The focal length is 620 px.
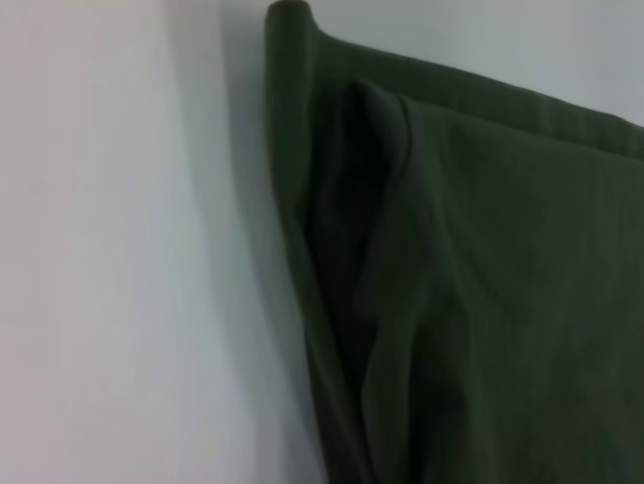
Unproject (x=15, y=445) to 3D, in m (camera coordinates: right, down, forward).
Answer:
(-0.066, 0.044, 0.135)

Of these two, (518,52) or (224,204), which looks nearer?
(224,204)

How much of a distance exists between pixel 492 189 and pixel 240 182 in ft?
0.343

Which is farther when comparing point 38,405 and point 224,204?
point 224,204

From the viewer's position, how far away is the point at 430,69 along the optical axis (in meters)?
0.226

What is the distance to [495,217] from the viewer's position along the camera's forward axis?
0.234 metres

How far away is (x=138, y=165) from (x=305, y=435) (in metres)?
0.087

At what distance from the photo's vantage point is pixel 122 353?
151 millimetres

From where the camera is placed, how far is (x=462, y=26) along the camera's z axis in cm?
24.0

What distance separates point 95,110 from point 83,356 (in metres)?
0.060

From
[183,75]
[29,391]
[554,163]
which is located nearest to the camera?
[29,391]

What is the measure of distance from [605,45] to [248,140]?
20.6 cm

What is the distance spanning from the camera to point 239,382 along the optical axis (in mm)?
167

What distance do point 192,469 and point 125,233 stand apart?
0.201ft

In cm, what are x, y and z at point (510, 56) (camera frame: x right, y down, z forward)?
(7.6, -7.5, 25.5)

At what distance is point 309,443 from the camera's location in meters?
0.177

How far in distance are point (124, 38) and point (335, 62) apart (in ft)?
0.223

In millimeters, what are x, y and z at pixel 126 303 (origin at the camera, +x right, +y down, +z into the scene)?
(-48, 15, 152)

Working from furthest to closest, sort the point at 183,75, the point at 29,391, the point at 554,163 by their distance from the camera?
the point at 554,163 > the point at 183,75 > the point at 29,391

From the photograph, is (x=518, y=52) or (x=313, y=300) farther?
(x=518, y=52)

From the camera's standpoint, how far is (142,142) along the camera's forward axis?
0.525 ft

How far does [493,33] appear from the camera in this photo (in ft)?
0.821

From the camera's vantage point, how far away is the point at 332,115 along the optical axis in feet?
0.636
